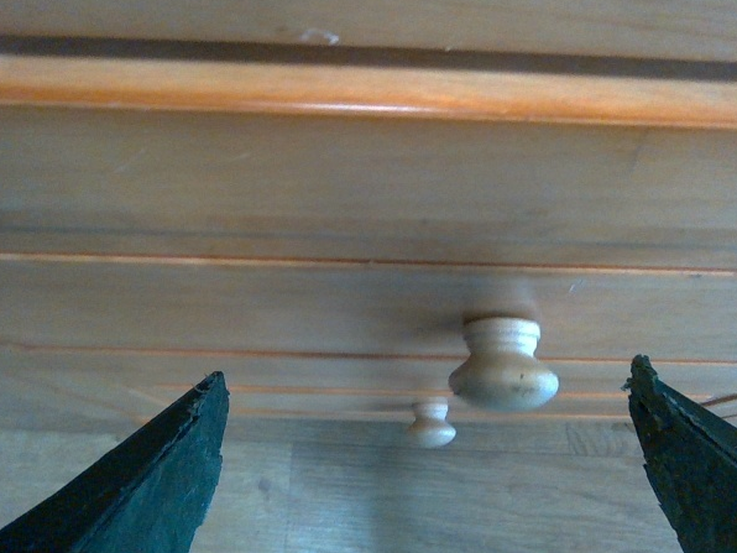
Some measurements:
Prompt: If the gripper moves 1.2 inches in the direction it points, is it still short of the drawer @ [293, 307], or not? Reply YES or NO.
Response: NO.

Prompt: what's the in-plane offset to the drawer @ [293, 307] from the tool tip's line
Round it.
Response: 1 inch left, 0 inches up.

